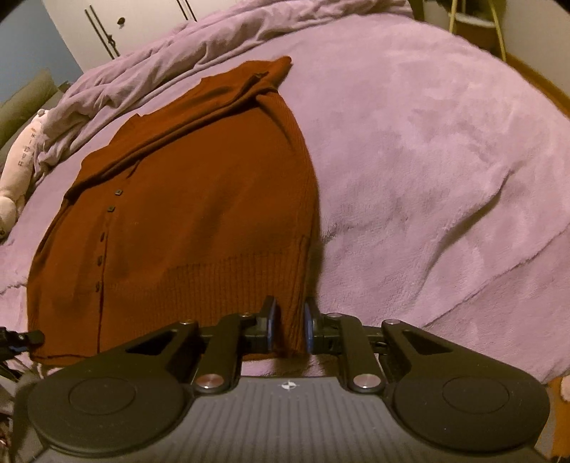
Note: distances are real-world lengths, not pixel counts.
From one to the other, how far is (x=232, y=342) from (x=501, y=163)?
23.0cm

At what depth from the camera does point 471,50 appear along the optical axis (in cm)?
28.0

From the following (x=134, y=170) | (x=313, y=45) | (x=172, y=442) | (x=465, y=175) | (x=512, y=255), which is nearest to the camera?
(x=172, y=442)

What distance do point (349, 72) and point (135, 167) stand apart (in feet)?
1.066

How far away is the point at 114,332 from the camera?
0.190 meters

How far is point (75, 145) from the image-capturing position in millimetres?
660

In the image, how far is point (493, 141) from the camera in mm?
169

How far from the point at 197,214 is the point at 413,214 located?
166mm

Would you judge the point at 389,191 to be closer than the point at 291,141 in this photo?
Yes

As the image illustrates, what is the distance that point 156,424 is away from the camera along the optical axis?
0.039 metres

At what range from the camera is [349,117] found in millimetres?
226

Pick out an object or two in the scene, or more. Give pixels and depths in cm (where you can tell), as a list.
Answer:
- plush lilac blanket (445,150): 17.1 cm
- rumpled duvet (185,53): 56.2 cm
- pale soft toy (17,171)

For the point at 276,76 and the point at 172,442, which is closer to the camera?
the point at 172,442

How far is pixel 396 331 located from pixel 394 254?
85mm

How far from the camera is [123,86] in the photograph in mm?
591

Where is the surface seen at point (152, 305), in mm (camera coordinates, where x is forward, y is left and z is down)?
(189, 109, 52)

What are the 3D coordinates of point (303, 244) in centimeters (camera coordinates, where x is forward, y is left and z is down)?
(16.4, -0.9, 0.3)

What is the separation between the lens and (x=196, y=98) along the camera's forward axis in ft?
1.249
